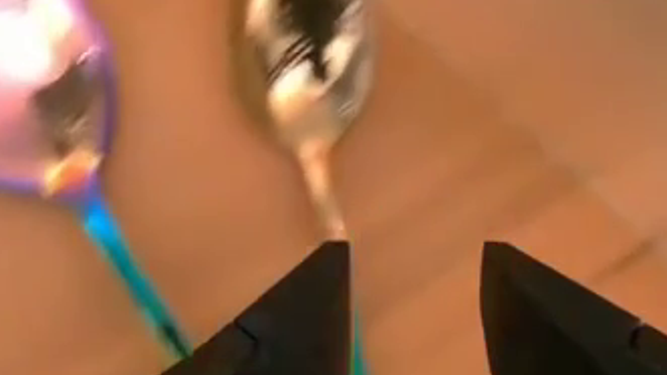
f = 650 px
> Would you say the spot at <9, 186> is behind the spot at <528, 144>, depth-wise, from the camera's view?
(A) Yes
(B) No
B
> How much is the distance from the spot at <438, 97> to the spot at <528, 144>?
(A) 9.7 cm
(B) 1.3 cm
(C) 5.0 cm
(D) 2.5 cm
D
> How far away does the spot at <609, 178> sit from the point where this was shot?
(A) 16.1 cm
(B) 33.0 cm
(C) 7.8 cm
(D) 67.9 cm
A
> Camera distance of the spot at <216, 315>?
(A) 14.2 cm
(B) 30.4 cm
A
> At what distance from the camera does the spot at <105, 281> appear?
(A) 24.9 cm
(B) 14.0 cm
B
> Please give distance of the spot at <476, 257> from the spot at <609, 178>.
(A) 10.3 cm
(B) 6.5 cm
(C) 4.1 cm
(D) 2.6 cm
C
